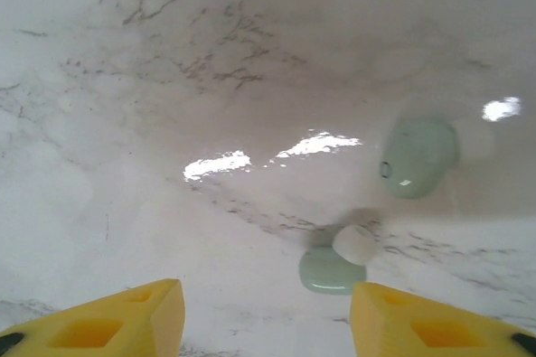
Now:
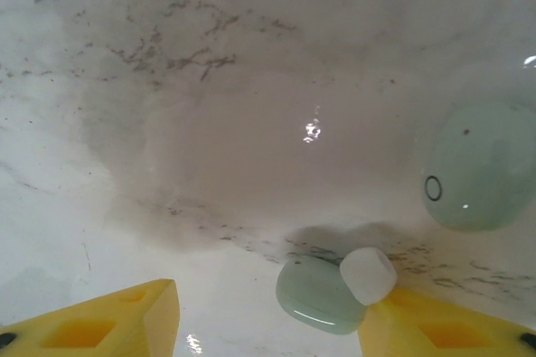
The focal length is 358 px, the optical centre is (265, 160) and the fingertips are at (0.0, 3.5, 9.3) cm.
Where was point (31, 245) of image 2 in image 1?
[57, 216]
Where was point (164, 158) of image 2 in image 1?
[195, 144]
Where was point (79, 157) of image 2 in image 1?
[124, 140]
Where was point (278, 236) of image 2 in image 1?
[274, 210]
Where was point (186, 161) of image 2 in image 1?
[213, 147]
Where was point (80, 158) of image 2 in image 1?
[125, 140]
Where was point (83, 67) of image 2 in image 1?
[147, 72]
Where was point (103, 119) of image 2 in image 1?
[153, 111]
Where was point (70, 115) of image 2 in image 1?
[127, 106]
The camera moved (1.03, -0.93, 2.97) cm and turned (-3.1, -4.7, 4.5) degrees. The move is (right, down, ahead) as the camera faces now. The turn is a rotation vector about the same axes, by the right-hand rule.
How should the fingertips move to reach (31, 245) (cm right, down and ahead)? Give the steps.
Match in image 1: (57, 216)
Lens distortion: small
Without the rotation = (57, 216) rotated by (3.1, 4.7, -4.5) degrees = (100, 209)
Shift in x = 100 - 31 = 69 px
Pixels from centre = 100 - 265 = -165 px
Depth = (focal length × move right - pixels from centre × move ahead) / shift = (358 × 1.03 - (-165) × 2.97) / 69 = (368.74 - (-490.05)) / 69 = 858.79 / 69 = 12.4 cm
Right of the camera = (x - centre x) × depth / focal length = (31 - 265) × 12.4 / 358 = -8.1 cm
Down from the camera = (y - centre y) × depth / focal length = (245 - 160) × 12.4 / 358 = 2.9 cm
Offset = (right, down, depth) - fingertips = (-8.1, 2.9, 12.4) - (0.0, 3.5, 9.3) = (-8.1, -0.6, 3.1) cm
Between the fingers? no
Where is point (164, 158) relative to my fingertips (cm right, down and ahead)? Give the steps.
Match in image 1: (195, 144)
Lens distortion: small
Without the rotation = (195, 144) rotated by (3.1, 4.7, -4.5) degrees = (223, 129)
Shift in x = 223 - 164 = 59 px
Pixels from centre = 223 - 265 = -42 px
Depth = (focal length × move right - pixels from centre × move ahead) / shift = (358 × 1.03 - (-42) × 2.97) / 59 = (368.74 - (-124.74)) / 59 = 493.48 / 59 = 8.4 cm
Right of the camera = (x - centre x) × depth / focal length = (164 - 265) × 8.4 / 358 = -2.4 cm
Down from the camera = (y - centre y) × depth / focal length = (158 - 160) × 8.4 / 358 = 0.0 cm
Offset = (right, down, depth) - fingertips = (-2.4, 0.0, 8.4) - (0.0, 3.5, 9.3) = (-2.4, -3.5, -0.9) cm
Between the fingers? no
